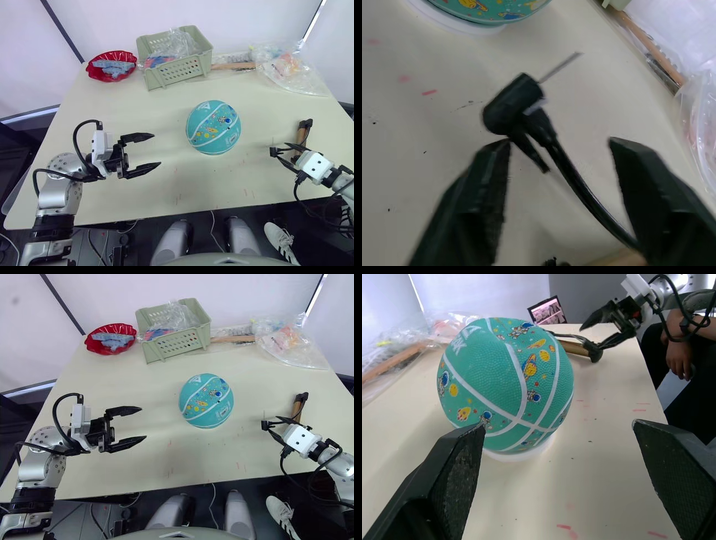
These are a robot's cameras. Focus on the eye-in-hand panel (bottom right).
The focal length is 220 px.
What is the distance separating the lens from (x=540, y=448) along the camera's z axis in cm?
29.1

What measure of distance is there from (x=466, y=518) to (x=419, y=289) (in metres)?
1.116

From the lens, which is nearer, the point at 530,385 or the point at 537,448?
the point at 530,385

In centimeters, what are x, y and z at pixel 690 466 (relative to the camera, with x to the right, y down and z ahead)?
(4.5, 1.7, 6.4)

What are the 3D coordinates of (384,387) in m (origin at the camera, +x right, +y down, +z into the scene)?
(-0.338, -0.044, 0.468)

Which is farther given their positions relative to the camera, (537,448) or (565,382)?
(537,448)

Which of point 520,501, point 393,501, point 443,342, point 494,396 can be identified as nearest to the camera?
point 393,501

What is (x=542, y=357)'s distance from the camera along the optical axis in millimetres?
199

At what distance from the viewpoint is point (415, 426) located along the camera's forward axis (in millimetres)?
350

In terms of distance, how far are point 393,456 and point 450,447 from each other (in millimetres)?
297

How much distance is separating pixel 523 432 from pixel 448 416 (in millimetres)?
75

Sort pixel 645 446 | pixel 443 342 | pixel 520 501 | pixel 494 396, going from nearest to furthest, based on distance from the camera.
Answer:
1. pixel 645 446
2. pixel 494 396
3. pixel 520 501
4. pixel 443 342

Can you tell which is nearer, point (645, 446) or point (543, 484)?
point (645, 446)

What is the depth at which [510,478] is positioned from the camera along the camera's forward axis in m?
0.259

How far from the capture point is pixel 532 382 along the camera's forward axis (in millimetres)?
191

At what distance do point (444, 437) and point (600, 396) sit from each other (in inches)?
13.23

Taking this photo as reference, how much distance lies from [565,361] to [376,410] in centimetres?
38.2

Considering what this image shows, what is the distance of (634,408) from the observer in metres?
0.349

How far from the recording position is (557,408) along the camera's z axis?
21.3 cm

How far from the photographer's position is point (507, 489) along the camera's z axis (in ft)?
0.811

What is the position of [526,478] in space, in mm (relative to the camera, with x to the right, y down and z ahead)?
(-15, 84, 257)

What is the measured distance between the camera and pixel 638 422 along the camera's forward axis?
0.327 ft

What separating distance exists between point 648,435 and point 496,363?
13.6 cm
